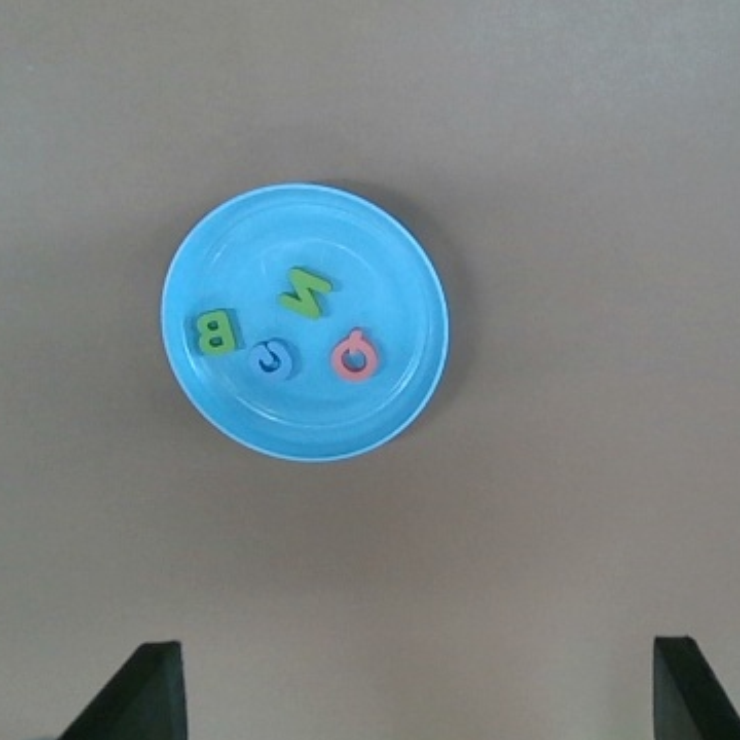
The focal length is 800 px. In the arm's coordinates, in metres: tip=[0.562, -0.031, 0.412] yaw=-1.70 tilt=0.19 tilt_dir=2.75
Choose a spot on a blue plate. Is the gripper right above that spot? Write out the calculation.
Blue plate: pixel (305, 309)
Spot straight below the gripper: (478, 275)
Error right in the picture ≈ -0.121 m
Error up in the picture ≈ -0.022 m
Picture right, in the arm's axes = (cos(yaw), sin(yaw)) = (cos(-1.70), sin(-1.70)) = (-0.129, -0.992)
Picture up, in the arm's axes = (-sin(yaw), cos(yaw)) = (0.992, -0.129)
Move = error right × picture right + error up × picture up = -0.121 × (-0.129, -0.992) + (-0.022) × (0.992, -0.129) = (-0.006, 0.123) m
Goal = tip + move = (0.562, -0.031) + (-0.006, 0.123) = (0.556, 0.092) m
Length of the move = √((-0.006)² + 0.123²) = 0.123 m
Lined up (within 0.02 m)? 0.123 ≥ 0.02, so no
